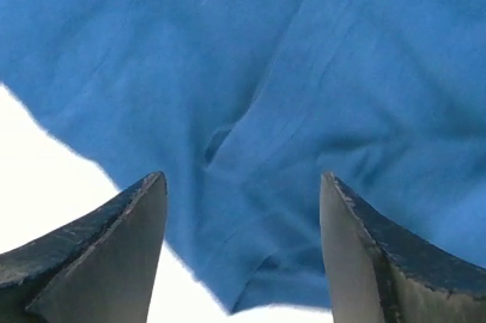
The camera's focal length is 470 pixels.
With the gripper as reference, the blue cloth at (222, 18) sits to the left.
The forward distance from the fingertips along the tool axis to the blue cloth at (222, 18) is 9.2 centimetres.
